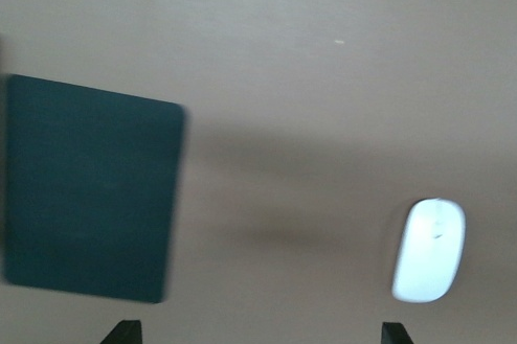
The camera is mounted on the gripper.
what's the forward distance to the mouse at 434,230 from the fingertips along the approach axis Roughly 231 millimetres ahead of the tips.
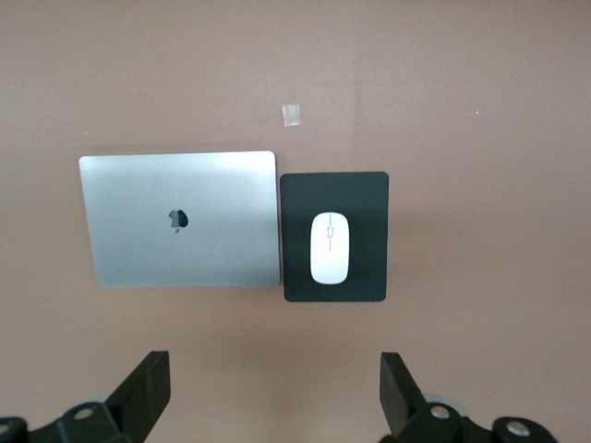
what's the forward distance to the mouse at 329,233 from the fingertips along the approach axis Roughly 380 millimetres ahead of the tips.
